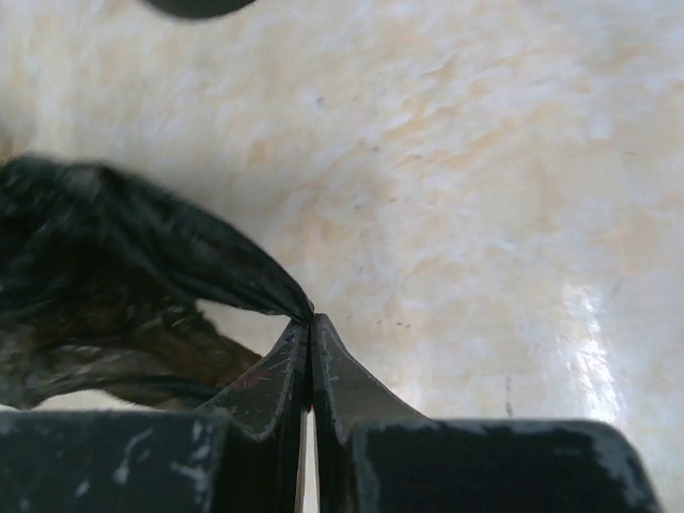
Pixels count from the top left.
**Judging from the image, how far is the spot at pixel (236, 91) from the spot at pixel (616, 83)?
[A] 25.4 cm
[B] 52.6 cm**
[A] 25.4 cm

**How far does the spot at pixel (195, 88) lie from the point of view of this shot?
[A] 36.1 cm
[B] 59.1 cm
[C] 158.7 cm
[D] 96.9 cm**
[A] 36.1 cm

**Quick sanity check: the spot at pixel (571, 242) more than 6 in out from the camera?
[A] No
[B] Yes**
[B] Yes

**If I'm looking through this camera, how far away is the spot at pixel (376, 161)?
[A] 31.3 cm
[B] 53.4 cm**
[A] 31.3 cm

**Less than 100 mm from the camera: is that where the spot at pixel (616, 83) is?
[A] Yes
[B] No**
[B] No

